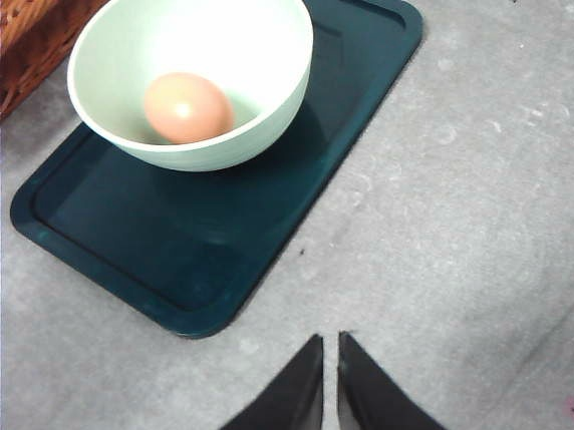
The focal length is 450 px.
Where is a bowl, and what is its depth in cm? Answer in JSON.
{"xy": [252, 90], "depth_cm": 29.5}
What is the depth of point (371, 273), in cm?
25.3
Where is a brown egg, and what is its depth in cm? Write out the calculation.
Position in the image: (186, 106)
Edges: (144, 114), (228, 100)
Size in pixels = √((228 - 144)² + (114 - 100)²) = 85 px
Real size ≈ 4.7 cm
Distance = focal length · real size / size in pixels = 450 · 4.7 / 85 = 24.9 cm
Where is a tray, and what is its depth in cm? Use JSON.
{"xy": [152, 242], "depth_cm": 26.6}
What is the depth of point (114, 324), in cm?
25.0
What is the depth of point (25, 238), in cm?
27.6
